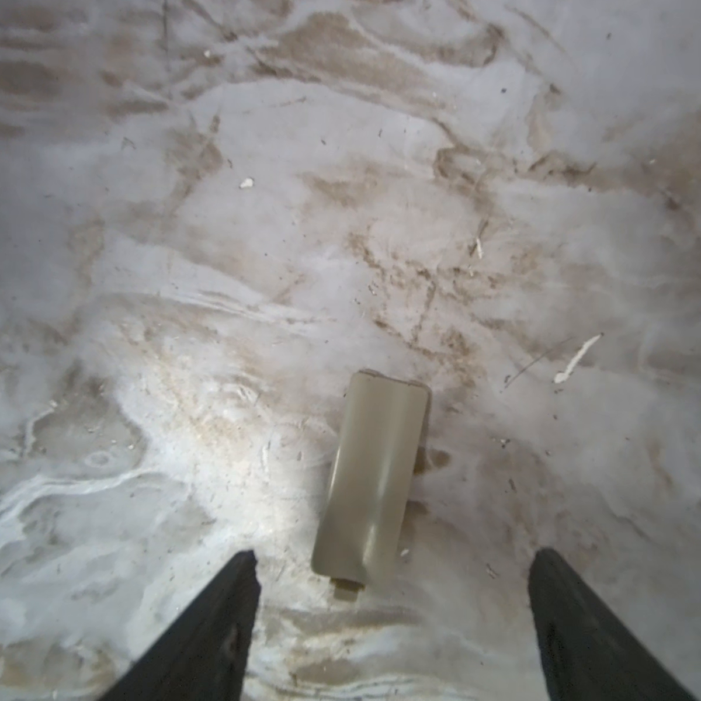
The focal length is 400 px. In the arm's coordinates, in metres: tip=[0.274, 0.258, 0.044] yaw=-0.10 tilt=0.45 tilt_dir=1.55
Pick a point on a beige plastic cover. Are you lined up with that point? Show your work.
Beige plastic cover: pixel (387, 405)
Spot straight below the gripper: (393, 524)
Gap right in the picture ~ -0.002 m
Gap up in the picture ~ 0.033 m
Picture right, in the arm's axes = (cos(yaw), sin(yaw)) = (cos(-0.10), sin(-0.10)) = (0.995, -0.100)
Picture up, in the arm's axes = (-sin(yaw), cos(yaw)) = (0.100, 0.995)
Move = gap right * picture right + gap up * picture up = -0.002 * (0.995, -0.100) + 0.033 * (0.100, 0.995) = (0.001, 0.033) m
Target = tip + move = (0.274, 0.258) + (0.001, 0.033) = (0.275, 0.291) m
Length of the move = sqrt(0.001**2 + 0.033**2) = 0.033 m
Lined up (within 0.02 m)? 0.033 >= 0.02, so no
